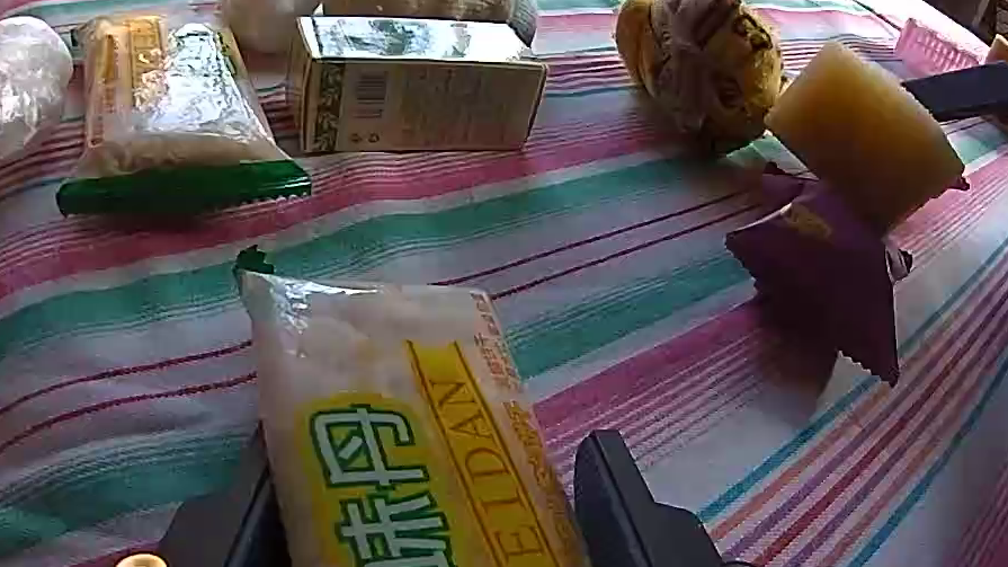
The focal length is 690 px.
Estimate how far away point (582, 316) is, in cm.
16.0
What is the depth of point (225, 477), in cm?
11.5
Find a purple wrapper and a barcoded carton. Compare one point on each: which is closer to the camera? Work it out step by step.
Purple wrapper: pixel (822, 269), depth ≈ 15.1 cm
Barcoded carton: pixel (366, 81), depth ≈ 18.2 cm
Depths: 15.1 < 18.2
Closer to the camera: purple wrapper
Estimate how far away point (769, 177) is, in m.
0.224
